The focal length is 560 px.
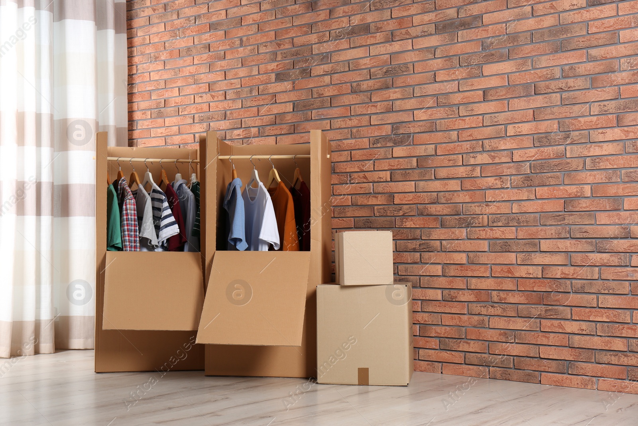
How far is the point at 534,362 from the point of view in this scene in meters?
2.86

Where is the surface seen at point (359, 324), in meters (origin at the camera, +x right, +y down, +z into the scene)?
(0.20, 0.56, 2.81)

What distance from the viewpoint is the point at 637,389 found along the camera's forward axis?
8.58ft

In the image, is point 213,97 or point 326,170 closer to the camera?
point 326,170

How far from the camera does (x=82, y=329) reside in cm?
387

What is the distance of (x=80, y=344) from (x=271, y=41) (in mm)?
2449

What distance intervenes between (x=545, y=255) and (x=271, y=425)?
162 centimetres

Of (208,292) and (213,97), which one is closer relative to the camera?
(208,292)

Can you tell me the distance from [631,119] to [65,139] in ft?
11.5

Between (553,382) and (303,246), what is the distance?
1.47 meters

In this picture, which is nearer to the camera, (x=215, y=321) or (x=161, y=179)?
(x=215, y=321)

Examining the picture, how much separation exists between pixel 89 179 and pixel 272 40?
161 centimetres

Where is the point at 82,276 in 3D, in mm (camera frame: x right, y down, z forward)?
(-1656, 447, 3918)

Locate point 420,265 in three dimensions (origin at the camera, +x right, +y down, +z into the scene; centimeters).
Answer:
(58, 30, 320)

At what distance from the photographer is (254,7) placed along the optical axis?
379cm

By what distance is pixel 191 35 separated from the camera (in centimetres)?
404

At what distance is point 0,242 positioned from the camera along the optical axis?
3.55 m

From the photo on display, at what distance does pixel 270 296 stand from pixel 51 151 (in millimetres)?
2061

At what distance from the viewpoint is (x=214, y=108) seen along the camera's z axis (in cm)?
392

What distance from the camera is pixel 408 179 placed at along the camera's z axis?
3.24 m

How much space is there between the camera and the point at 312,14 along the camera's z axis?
357 centimetres
